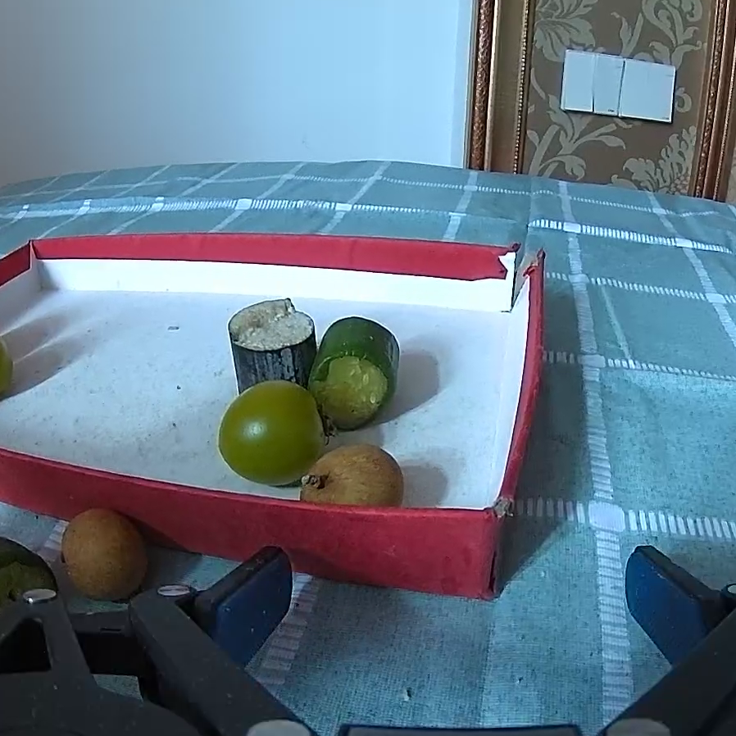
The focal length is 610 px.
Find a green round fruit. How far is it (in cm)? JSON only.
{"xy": [271, 430], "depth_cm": 18.4}
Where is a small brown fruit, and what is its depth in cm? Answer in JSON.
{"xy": [353, 475], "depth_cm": 17.1}
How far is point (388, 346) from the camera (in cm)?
23.0
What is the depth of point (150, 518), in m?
0.160
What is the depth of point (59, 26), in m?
0.647
